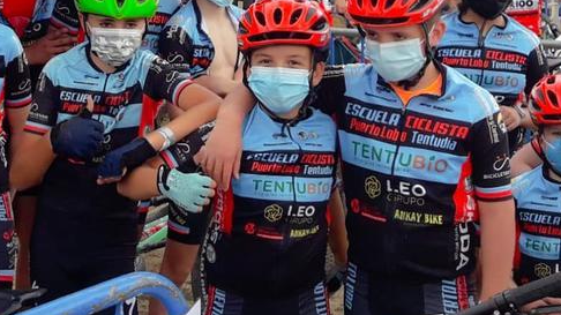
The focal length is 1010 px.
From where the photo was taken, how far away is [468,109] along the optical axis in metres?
3.59

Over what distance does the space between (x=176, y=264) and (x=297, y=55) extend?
6.55 ft

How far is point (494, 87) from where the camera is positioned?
18.2ft

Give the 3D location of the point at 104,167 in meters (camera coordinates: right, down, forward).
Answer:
(-0.64, 0.04, 3.63)

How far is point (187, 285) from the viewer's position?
6.34 m

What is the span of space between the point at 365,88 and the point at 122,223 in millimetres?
1172

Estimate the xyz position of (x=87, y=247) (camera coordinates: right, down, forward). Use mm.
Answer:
(-791, 370, 4066)

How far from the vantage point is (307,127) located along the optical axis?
3.67 metres

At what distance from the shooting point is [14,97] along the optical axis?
4385 millimetres

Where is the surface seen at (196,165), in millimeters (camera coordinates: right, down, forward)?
(-310, 30, 3716)

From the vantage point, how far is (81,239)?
4.06 metres

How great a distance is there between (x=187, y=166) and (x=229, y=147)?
246 mm

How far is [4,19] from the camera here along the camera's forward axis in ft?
16.8

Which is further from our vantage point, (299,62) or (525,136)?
(525,136)

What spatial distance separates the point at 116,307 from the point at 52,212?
54.6 inches

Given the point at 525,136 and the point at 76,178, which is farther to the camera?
the point at 525,136

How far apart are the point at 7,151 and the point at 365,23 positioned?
2046mm

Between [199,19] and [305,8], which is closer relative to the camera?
[305,8]

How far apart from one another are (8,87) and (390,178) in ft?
5.85

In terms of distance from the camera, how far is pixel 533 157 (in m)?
4.43

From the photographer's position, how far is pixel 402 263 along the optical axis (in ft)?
12.0
